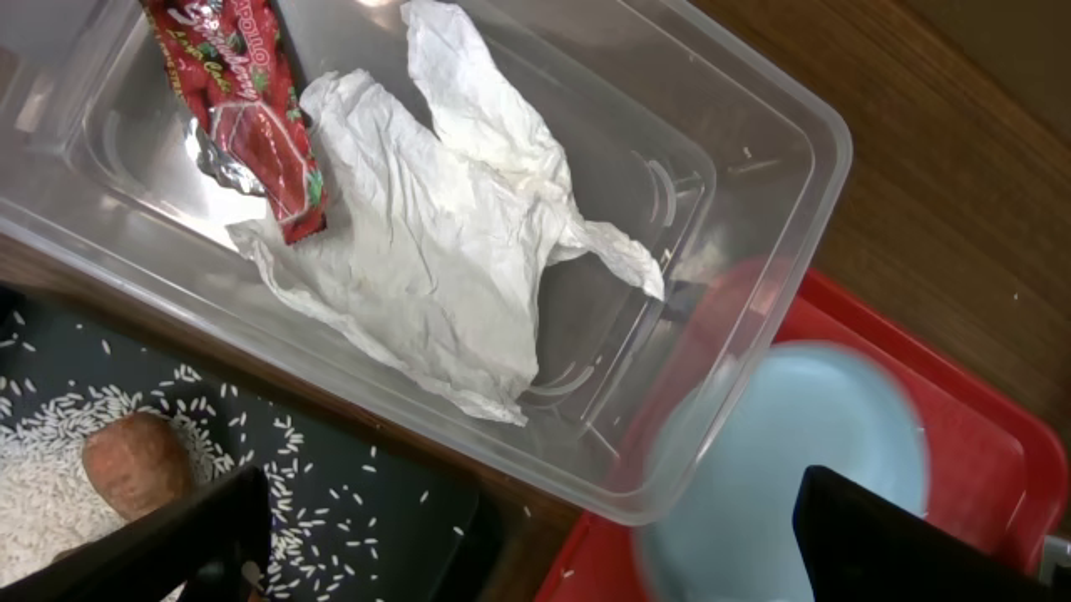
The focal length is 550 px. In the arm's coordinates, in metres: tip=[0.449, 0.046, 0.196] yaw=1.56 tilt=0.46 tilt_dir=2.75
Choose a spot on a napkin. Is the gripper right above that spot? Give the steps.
Napkin: at (434, 251)
Where the gripper would land: (473, 366)
Error right in the picture ≈ -0.018 m
Error up in the picture ≈ 0.054 m
Picture right, in the arm's axes = (cos(yaw), sin(yaw)) = (cos(1.56), sin(1.56)) = (0.011, 1.000)
Picture up, in the arm's axes = (-sin(yaw), cos(yaw)) = (-1.000, 0.011)
Move = error right × picture right + error up × picture up = -0.018 × (0.011, 1.000) + 0.054 × (-1.000, 0.011) = (-0.054, -0.017) m
Target = tip + move = (0.449, 0.046) + (-0.054, -0.017) = (0.395, 0.029) m
Distance to move = √((-0.054)² + (-0.017)²) = 0.057 m
Lined up (within 0.02 m)? 0.057 ≥ 0.02, so no
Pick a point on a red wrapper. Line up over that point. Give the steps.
Red wrapper: at (251, 101)
Where the gripper would land: (473, 366)
Error right in the picture ≈ -0.102 m
Error up in the picture ≈ 0.122 m
Picture right, in the arm's axes = (cos(yaw), sin(yaw)) = (cos(1.56), sin(1.56)) = (0.011, 1.000)
Picture up, in the arm's axes = (-sin(yaw), cos(yaw)) = (-1.000, 0.011)
Move = error right × picture right + error up × picture up = -0.102 × (0.011, 1.000) + 0.122 × (-1.000, 0.011) = (-0.123, -0.101) m
Target = tip + move = (0.449, 0.046) + (-0.123, -0.101) = (0.326, -0.055) m
Distance to move = √((-0.123)² + (-0.101)²) = 0.159 m
Lined up before the move (within 0.02 m)? 0.159 ≥ 0.02, so no
